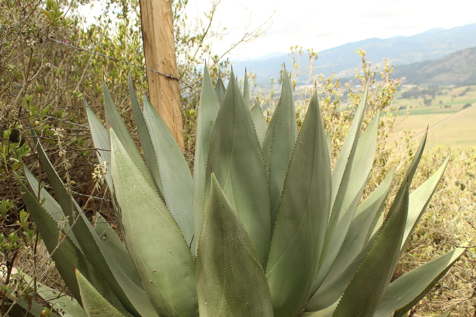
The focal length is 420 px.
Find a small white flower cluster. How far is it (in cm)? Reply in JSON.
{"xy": [63, 156], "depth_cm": 152.9}
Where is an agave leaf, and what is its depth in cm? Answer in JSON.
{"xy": [241, 167], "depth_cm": 144.9}
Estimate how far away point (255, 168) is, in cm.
146.1
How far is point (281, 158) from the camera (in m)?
1.71
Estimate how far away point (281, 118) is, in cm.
177.0
